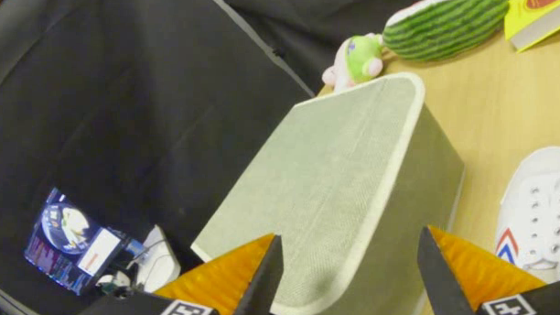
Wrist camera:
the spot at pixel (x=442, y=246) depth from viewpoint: 4.5 inches
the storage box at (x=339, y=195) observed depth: 9.0 inches
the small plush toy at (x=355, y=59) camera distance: 25.1 inches
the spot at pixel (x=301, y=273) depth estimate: 7.8 inches
